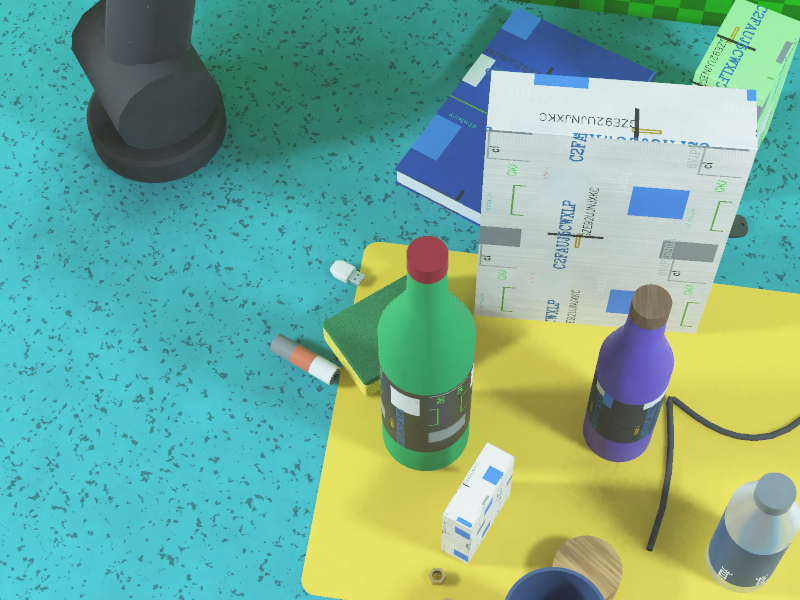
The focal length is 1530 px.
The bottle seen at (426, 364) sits 1.16 m from the camera.
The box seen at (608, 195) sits 1.21 m from the camera.
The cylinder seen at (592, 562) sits 1.26 m from the camera.
